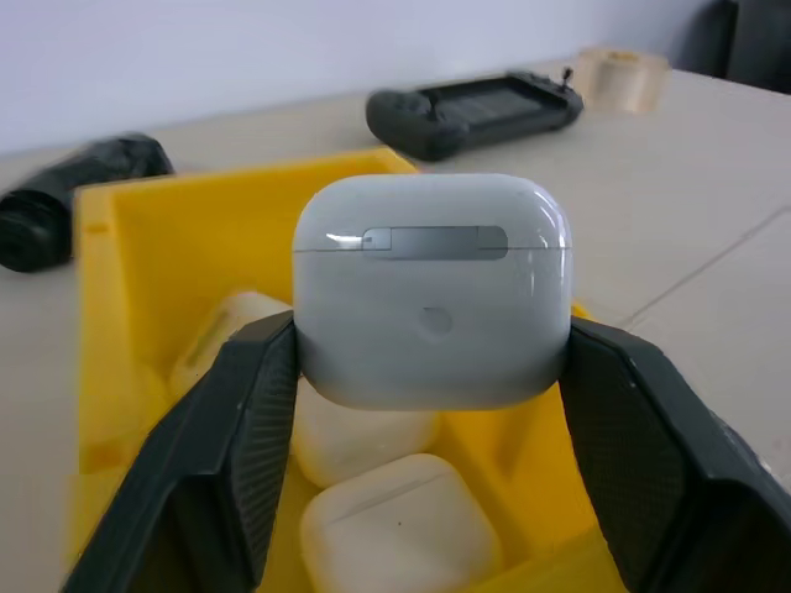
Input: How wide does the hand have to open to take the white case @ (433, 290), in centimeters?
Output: roughly 5.1 centimeters
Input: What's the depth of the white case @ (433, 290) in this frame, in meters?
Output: Roughly 0.088 meters.
